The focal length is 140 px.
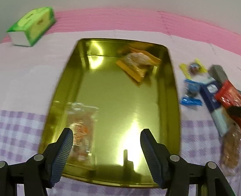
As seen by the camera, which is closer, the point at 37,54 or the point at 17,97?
the point at 17,97

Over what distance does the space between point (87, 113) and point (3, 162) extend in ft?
0.521

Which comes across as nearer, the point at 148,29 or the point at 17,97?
the point at 17,97

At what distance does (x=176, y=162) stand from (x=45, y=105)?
0.226m

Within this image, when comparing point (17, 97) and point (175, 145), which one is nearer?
point (175, 145)

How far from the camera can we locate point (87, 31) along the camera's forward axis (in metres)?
0.332

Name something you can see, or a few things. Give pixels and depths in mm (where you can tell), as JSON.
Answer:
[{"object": "green tissue box", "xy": [32, 26], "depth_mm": 270}, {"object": "clear bag", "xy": [82, 131]}, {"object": "orange packet", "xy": [136, 65], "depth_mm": 246}, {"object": "gold tin", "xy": [168, 86], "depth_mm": 226}]

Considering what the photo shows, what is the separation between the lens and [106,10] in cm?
38.8

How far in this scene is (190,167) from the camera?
0.234 ft

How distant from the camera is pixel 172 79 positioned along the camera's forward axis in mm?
207

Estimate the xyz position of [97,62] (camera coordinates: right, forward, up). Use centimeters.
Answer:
(-4.6, 27.0, 7.2)

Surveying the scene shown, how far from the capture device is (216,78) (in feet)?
0.833

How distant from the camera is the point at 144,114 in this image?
0.222 metres

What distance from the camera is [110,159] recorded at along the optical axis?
0.184 metres

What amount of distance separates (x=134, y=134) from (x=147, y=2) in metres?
0.423

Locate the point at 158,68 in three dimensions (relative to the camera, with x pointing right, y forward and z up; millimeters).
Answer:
(77, 269, 60)

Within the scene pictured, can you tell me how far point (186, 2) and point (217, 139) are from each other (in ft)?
1.446

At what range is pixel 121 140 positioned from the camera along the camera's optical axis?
0.655 ft
